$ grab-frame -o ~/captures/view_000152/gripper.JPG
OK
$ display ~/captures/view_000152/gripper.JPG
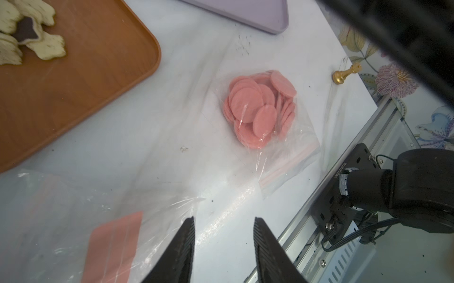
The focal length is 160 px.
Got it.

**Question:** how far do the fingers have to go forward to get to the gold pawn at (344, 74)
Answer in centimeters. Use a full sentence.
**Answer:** The approach-axis offset between the TCP and the gold pawn at (344, 74) is 29.3 centimeters.

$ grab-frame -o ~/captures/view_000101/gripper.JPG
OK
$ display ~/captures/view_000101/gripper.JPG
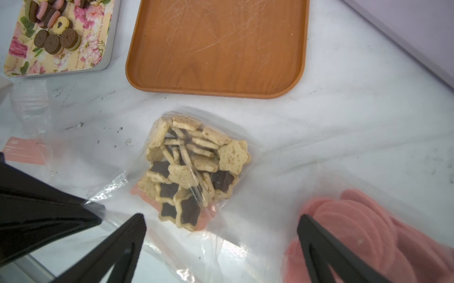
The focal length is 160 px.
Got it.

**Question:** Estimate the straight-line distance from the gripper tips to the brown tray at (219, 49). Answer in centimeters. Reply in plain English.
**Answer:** Distance from the fingertips to the brown tray at (219, 49): 18.4 centimeters.

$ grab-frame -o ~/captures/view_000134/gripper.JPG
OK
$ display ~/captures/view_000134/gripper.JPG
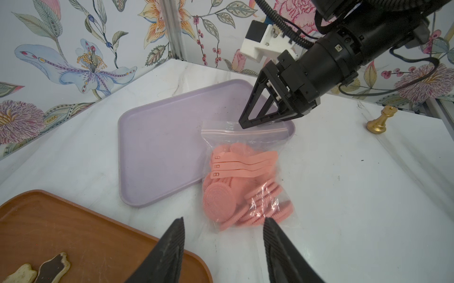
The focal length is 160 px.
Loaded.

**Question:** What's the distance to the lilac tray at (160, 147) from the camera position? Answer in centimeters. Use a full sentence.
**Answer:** The lilac tray at (160, 147) is at a depth of 28.6 centimeters.

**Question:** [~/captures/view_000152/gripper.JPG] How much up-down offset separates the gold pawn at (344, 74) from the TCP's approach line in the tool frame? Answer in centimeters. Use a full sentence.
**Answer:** Aligning the fingers with the gold pawn at (344, 74), as seen in the wrist camera, takes a vertical move of 5.0 centimeters up.

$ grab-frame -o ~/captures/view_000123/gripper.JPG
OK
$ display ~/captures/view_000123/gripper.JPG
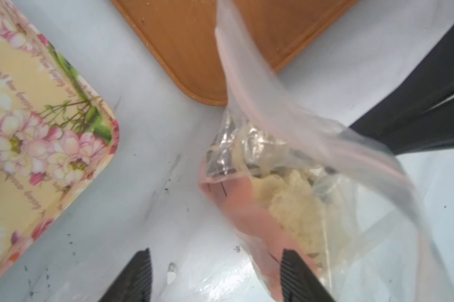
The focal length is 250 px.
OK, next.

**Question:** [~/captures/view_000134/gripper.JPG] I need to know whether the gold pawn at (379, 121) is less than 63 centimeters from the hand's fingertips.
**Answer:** yes

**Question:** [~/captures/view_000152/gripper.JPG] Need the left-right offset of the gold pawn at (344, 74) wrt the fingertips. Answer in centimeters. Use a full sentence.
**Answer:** Measured left/right from the fingertips, the gold pawn at (344, 74) sits 25.2 centimeters right.

